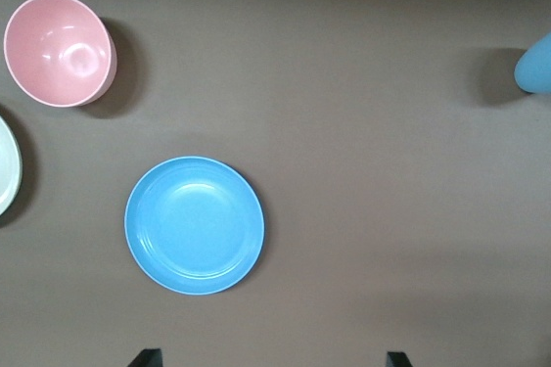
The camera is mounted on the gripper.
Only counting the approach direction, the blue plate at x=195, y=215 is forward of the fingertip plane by 0.392 m.
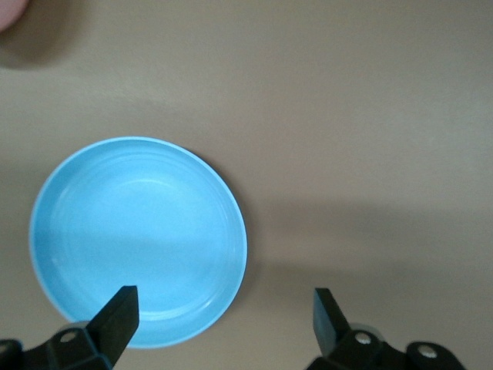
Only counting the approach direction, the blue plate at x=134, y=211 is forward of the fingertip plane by 0.126 m.
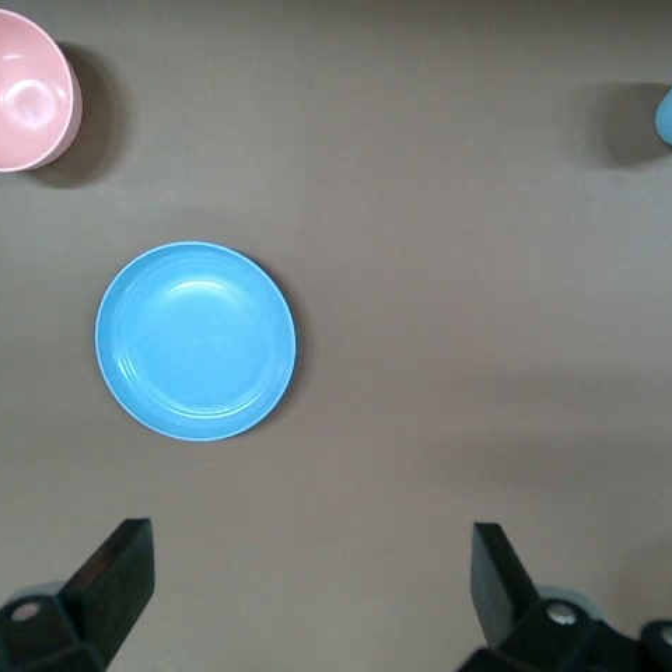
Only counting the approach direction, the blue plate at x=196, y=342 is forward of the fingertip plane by 0.390 m.
